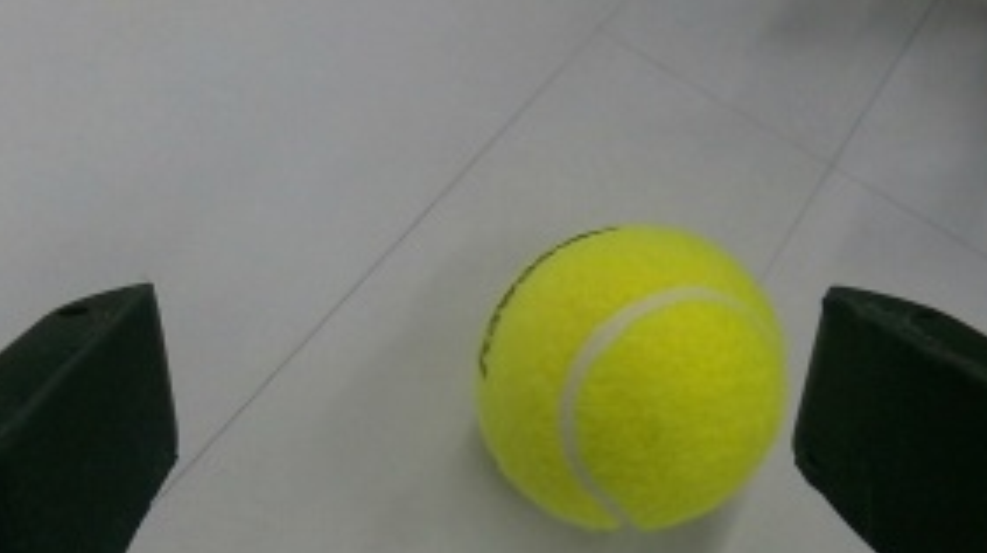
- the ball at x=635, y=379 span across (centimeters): 6.1
